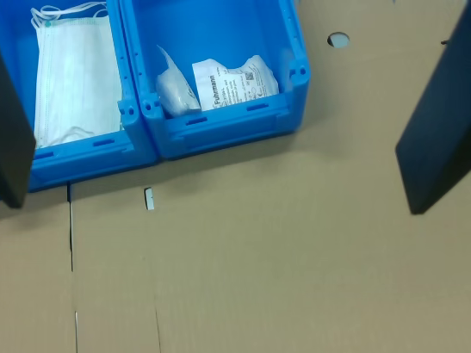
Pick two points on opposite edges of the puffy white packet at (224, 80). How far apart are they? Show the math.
True span: about 7.8 cm
Endpoints: (197, 87), (271, 70)
Span in the image = sqrt((271 - 197)^2 + (87 - 70)^2) = 76 px
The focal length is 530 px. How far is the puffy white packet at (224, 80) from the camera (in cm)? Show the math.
Depth = focal length * true span / span in the image = 530 * 7.8 / 76 = 54.4 cm
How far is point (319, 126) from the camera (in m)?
0.554
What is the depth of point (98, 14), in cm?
63.0
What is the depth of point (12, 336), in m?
0.488
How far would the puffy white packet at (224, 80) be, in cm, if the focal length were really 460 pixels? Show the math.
Depth = focal length * true span / span in the image = 460 * 7.8 / 76 = 47.2 cm
